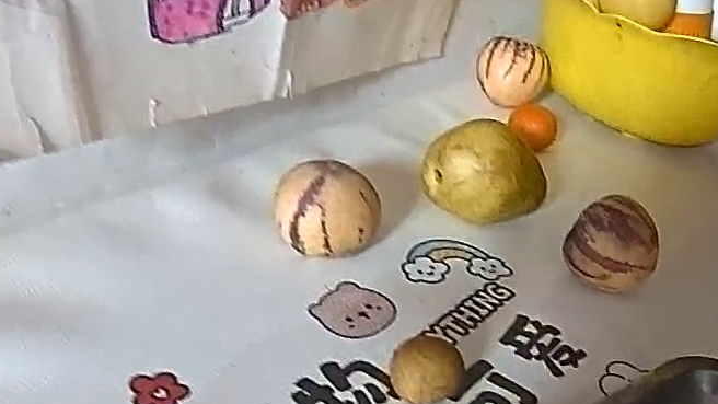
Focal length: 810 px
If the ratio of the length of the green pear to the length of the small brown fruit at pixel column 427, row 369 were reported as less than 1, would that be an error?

yes

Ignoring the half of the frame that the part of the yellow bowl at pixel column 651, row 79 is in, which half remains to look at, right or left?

left

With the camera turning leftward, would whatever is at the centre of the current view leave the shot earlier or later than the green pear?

later

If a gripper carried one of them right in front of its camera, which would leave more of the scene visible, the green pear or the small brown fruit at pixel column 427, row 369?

the small brown fruit

